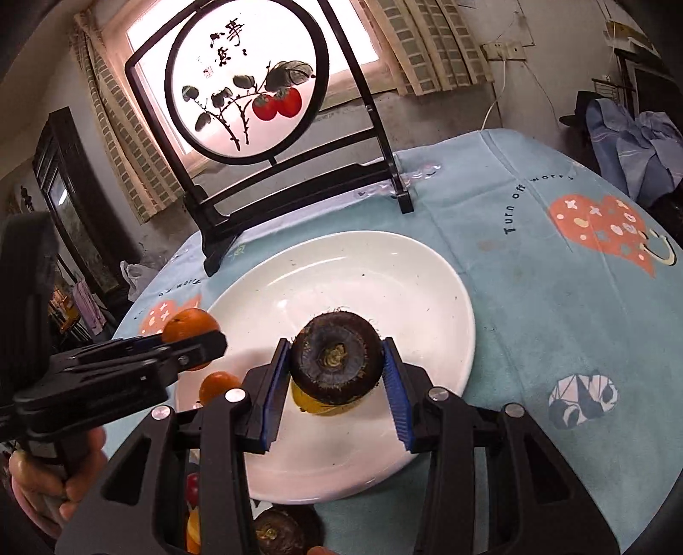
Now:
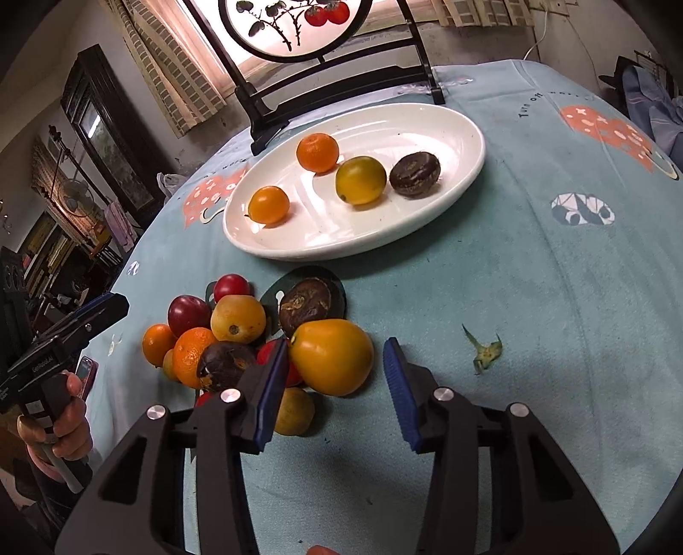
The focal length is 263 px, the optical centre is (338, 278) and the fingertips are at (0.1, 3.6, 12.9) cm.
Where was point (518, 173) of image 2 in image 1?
[511, 349]
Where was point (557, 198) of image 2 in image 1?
[556, 387]
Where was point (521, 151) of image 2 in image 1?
[515, 305]
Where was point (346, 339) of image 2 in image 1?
out of view
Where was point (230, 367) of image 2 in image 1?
out of view
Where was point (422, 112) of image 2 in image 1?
[391, 244]
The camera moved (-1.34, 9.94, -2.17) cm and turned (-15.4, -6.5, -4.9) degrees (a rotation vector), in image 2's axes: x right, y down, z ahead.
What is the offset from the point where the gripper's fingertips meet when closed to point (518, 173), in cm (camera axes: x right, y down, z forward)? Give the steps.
Match in image 1: (511, 349)
Lens distortion: too large to triangulate
Depth ≈ 15.4 cm
Right of the camera ≈ 13.7 cm
Down from the camera ≈ -8.0 cm
From the fingertips = (right, down, depth) − fingertips = (13.7, -8.0, 15.4) − (0.1, 3.6, 12.9) = (13.6, -11.6, 2.5) cm
Would closing now pinch that exact spot? no
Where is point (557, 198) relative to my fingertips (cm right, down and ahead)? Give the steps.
Match in image 1: (556, 387)
Lens distortion: too large to triangulate
Depth ≈ 12.4 cm
Right of the camera ≈ 14.7 cm
Down from the camera ≈ -5.4 cm
From the fingertips = (right, down, depth) − fingertips = (14.7, -5.4, 12.4) − (0.1, 3.6, 12.9) = (14.6, -9.0, -0.5) cm
Would closing now pinch that exact spot? no
